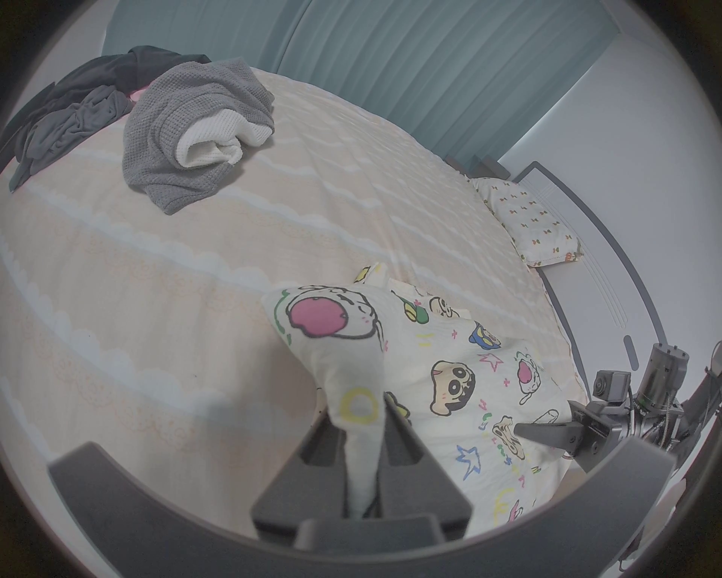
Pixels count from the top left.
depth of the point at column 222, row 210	13.1 cm
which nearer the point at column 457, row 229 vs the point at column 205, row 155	the point at column 205, row 155
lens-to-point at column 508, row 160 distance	110.8 cm
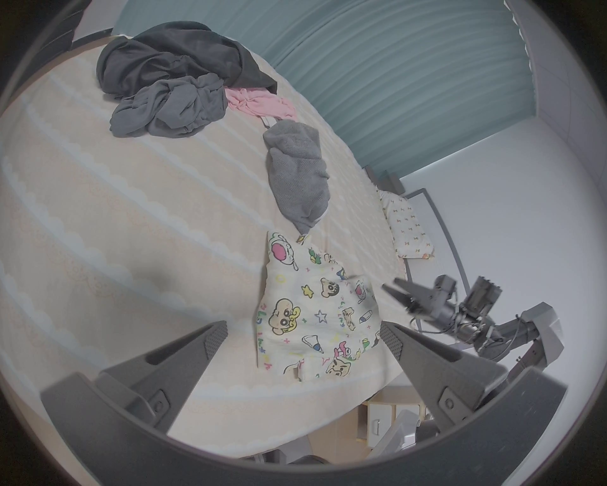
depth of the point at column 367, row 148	145.8 cm
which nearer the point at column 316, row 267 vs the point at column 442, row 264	the point at column 316, row 267
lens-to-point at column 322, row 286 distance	25.7 cm
